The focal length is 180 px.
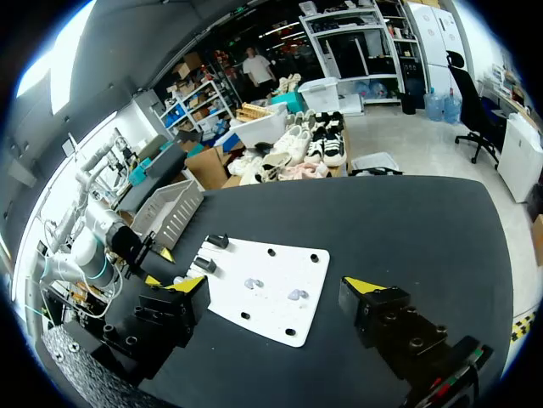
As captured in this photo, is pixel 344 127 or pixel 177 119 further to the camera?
pixel 177 119

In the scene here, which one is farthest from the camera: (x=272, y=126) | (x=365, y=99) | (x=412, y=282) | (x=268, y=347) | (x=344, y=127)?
(x=365, y=99)

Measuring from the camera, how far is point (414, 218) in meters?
0.246

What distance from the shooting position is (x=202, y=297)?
0.270ft

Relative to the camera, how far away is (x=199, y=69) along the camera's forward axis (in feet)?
7.790

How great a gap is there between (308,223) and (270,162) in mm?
565

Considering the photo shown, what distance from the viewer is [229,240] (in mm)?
381

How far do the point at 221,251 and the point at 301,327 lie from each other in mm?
235

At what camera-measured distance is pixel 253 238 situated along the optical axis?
1.220 ft

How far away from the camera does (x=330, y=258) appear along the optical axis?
27.4cm

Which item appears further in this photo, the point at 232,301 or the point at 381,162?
the point at 381,162

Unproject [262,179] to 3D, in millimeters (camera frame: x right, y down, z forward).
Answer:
(-62, -165, 866)

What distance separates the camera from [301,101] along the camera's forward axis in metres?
1.278

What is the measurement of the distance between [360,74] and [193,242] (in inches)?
116.74

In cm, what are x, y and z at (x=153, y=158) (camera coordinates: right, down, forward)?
(-240.7, -109.1, 284.4)

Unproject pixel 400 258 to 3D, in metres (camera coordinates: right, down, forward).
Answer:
(0.192, 0.069, 0.219)

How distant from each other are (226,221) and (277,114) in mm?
929

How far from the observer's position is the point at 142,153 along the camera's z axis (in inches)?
109.58

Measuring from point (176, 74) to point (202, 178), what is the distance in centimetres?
379.9

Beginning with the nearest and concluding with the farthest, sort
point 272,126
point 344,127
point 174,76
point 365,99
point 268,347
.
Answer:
point 268,347 < point 344,127 < point 272,126 < point 365,99 < point 174,76

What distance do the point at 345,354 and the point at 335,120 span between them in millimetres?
1163

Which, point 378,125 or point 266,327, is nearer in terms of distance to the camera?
point 266,327

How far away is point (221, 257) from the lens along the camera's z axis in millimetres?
362
